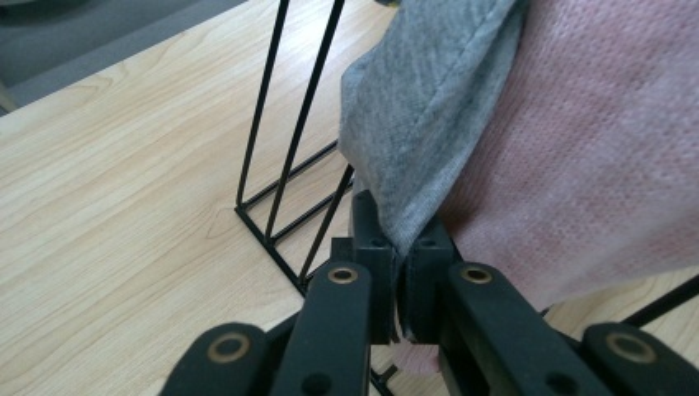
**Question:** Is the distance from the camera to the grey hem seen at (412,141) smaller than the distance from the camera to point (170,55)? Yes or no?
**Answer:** yes

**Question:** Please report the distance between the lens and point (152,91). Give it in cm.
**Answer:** Around 27.3 cm.

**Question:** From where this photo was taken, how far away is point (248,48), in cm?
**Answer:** That's 29.7 cm.

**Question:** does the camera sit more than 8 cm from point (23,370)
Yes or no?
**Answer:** yes

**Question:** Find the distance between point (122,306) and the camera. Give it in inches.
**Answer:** The camera is 7.5 in from point (122,306).

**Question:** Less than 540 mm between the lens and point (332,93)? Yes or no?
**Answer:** yes

